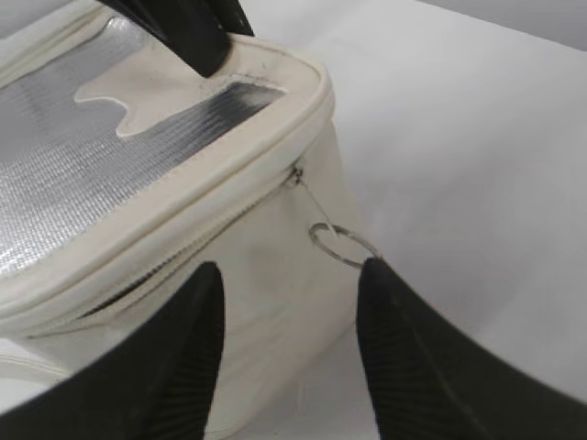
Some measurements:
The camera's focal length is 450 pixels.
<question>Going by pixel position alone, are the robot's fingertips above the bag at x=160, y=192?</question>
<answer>no</answer>
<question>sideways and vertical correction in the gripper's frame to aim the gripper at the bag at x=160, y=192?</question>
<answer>left: 3.9 cm and up: 2.1 cm</answer>
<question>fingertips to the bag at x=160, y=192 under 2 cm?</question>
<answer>no</answer>
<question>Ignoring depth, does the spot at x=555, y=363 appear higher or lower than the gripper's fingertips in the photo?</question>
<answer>lower</answer>
